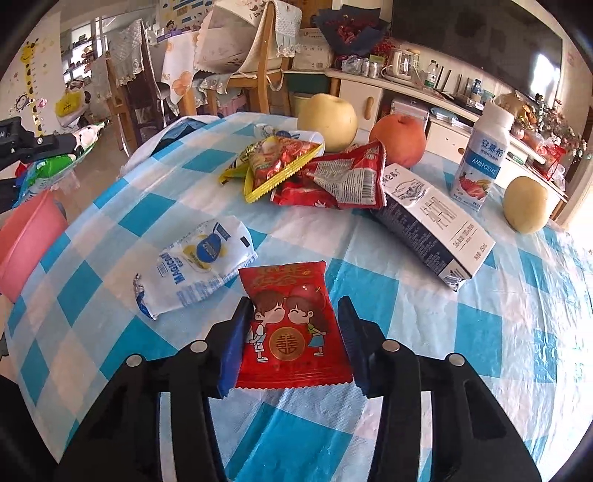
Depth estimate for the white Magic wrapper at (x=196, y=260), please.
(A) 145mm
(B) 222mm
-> A
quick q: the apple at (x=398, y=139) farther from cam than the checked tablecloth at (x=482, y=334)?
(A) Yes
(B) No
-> A
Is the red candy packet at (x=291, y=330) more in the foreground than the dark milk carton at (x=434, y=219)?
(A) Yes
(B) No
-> A
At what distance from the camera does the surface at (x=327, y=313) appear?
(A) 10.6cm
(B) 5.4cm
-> A
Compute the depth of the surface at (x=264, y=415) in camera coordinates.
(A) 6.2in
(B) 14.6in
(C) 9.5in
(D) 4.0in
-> D
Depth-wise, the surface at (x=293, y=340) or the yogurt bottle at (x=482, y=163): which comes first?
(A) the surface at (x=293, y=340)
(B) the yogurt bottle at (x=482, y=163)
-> A
